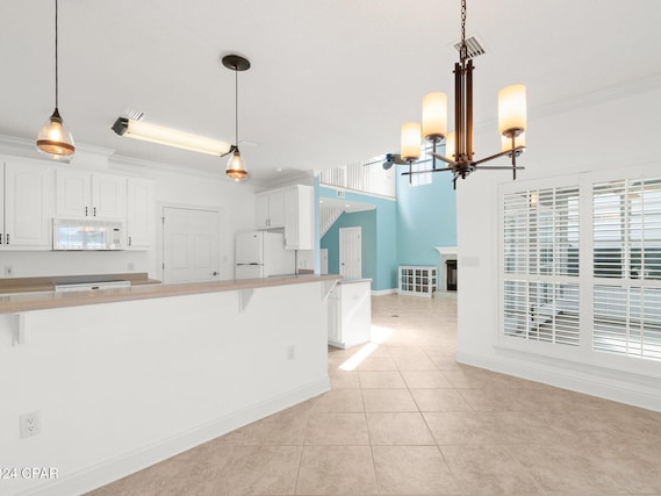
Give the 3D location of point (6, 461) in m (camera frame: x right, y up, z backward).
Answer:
(-1.58, -1.04, -1.68)

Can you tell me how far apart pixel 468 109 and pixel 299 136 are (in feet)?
8.24

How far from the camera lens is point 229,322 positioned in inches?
97.3

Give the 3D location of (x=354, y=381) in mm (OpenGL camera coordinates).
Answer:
(252, -1333, -3249)

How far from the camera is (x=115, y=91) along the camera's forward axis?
2.83 meters

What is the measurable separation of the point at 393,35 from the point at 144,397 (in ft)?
9.01

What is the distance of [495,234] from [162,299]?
3.13m

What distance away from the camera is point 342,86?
2.68 m

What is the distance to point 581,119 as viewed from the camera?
9.41 feet

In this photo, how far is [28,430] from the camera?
67.9 inches

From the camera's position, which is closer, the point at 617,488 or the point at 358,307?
the point at 617,488

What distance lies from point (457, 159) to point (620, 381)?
2.61 m

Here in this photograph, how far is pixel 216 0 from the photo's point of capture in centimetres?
180

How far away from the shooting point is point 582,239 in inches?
112

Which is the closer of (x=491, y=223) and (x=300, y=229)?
(x=491, y=223)

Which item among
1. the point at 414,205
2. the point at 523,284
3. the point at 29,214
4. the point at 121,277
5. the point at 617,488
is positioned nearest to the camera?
the point at 617,488

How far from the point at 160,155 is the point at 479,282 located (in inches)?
177

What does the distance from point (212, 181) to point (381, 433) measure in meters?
4.74

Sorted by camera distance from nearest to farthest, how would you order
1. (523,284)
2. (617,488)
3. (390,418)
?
(617,488)
(390,418)
(523,284)

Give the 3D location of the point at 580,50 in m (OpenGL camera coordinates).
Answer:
(1.72, 1.36, -2.17)

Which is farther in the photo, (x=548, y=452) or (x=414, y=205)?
(x=414, y=205)

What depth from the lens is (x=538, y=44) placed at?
2.11 metres

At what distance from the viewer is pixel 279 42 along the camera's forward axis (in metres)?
2.14
